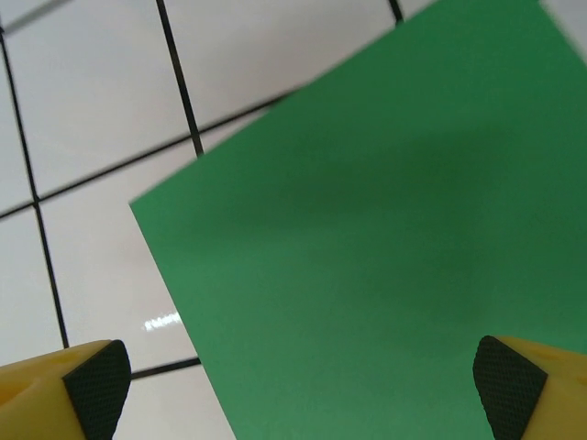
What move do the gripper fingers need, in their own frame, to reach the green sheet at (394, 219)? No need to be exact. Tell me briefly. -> 4cm right, 1cm up and 6cm forward in the hand's frame.
